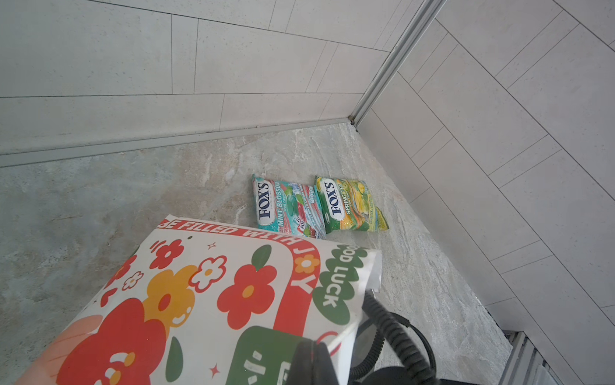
- For the log: distance between the spot at (88, 224) and the spot at (326, 105), in cm? Just the number.
= 58.7
- Between the spot at (352, 170) and the spot at (21, 286), what's closest to the camera?
= spot at (21, 286)
- Estimate the distance between the camera and the spot at (455, 72). Use cm. Just the number.
= 63.4
- Given 20 centimetres, is the spot at (88, 224) nearer the camera than that? Answer yes or no.
= No
- Depth to the spot at (506, 50), please. Use cm. Just the number.
= 55.3
